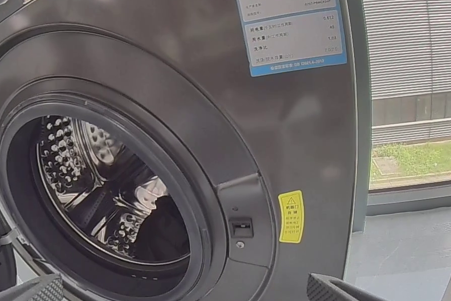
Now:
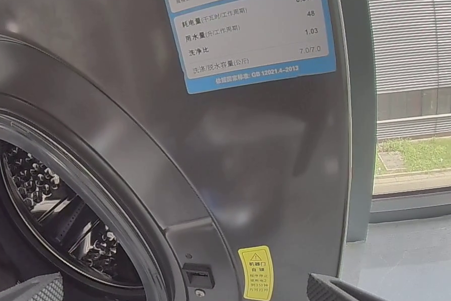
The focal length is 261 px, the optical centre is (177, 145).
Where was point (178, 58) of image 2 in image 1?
[246, 52]
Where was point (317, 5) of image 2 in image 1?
[335, 22]
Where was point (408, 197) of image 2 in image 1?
[401, 191]
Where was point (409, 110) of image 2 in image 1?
[403, 116]
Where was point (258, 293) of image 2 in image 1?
[290, 235]
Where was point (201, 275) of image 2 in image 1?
[243, 227]
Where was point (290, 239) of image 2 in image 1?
[316, 186]
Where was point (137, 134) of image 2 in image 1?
[206, 107]
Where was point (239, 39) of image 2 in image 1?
[287, 41]
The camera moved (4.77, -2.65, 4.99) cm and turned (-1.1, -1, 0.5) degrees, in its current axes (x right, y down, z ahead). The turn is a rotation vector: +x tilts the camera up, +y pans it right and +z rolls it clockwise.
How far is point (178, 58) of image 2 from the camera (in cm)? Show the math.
In image 1: (246, 52)
Lens distortion: small
With the camera's turn undone = (246, 52) rotated by (1.1, 1, -0.5) degrees = (251, 45)
Parallax in x = 251 - 178 = 73 px
Pixels from centre = 251 - 177 = 74 px
Depth = (focal length · move right - pixels from centre · move ahead) / parallax = (261 · 4.77 - 74 · 4.99) / 73 = (1244.97 - 369.26) / 73 = 875.71 / 73 = 12.0 cm
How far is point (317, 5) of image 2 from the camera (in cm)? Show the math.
In image 1: (335, 22)
Lens distortion: too large to triangulate
Estimated depth ≈ 8.7 cm
